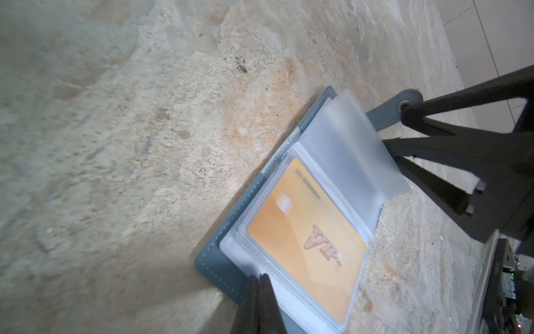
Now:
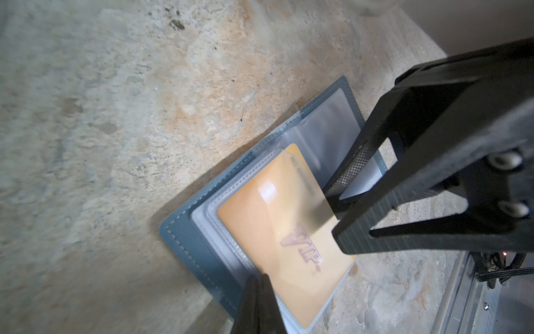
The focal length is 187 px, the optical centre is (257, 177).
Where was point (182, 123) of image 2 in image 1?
[236, 141]
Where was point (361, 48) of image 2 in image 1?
[375, 106]
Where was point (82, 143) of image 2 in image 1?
[164, 143]
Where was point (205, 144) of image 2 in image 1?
[251, 161]
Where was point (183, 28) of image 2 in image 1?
[246, 72]
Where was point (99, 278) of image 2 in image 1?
[154, 259]
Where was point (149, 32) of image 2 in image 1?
[223, 71]
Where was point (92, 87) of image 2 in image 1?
[178, 102]
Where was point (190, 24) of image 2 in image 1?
[251, 70]
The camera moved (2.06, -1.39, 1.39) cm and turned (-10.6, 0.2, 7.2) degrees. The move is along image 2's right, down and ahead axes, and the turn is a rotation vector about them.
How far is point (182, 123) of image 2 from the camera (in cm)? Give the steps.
In image 1: (236, 141)
Lens distortion: small
Without the rotation = (236, 141) rotated by (10.6, -0.2, -7.2) degrees = (227, 107)
Parallax in x = 227 - 182 = 45 px
Pixels from centre = 227 - 257 = -30 px
Depth = (focal length * move right - pixels from centre * move ahead) / parallax = (187 * 2.06 - (-30) * 1.39) / 45 = (385.22 - (-41.7)) / 45 = 426.92 / 45 = 9.5 cm
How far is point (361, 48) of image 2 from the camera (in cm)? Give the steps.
In image 1: (375, 106)
Lens distortion: small, but non-square pixels can throw off triangulation
Estimated depth ≈ 17.3 cm
